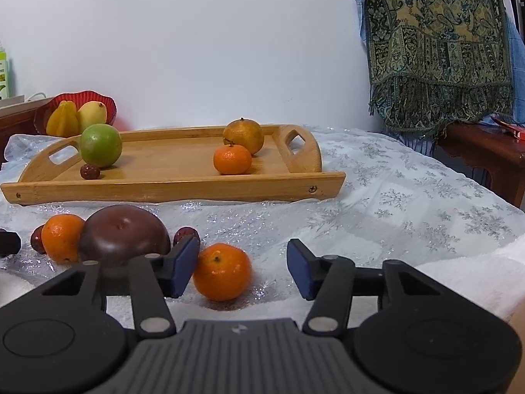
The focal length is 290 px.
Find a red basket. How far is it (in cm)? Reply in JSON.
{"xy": [41, 117], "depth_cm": 59.3}
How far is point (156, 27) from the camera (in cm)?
70.8
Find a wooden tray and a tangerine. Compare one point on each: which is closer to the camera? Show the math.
Wooden tray: pixel (163, 164), depth ≈ 36.3 cm
Tangerine: pixel (232, 159), depth ≈ 30.5 cm
Depths: 30.5 < 36.3
Answer: tangerine
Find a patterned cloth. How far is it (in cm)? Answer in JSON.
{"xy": [435, 14], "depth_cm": 60.5}
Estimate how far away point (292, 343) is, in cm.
5.1
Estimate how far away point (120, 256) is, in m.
0.156
